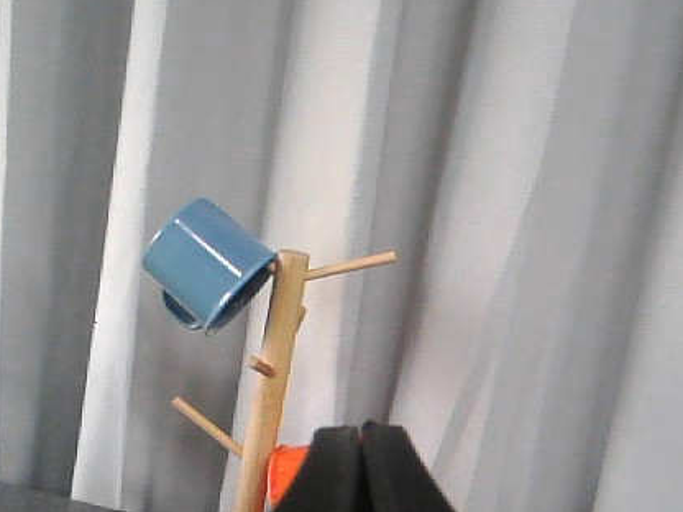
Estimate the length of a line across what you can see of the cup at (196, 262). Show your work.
Actual size ≈ 7.8 cm
Edge pixels: (158, 231), (247, 303)
Size in the image = √((247 − 158)² + (303 − 231)²) = 114 px
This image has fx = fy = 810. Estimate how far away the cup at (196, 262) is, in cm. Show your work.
Distance = focal length × actual size / size in the image = 810 × 7.8 / 114 = 55.4 cm
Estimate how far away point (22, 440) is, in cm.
74.7
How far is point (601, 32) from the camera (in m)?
0.579
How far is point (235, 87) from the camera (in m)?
0.666
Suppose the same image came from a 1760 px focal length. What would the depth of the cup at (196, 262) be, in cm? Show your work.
Distance = focal length × actual size / size in the image = 1760 × 7.8 / 114 = 120.4 cm
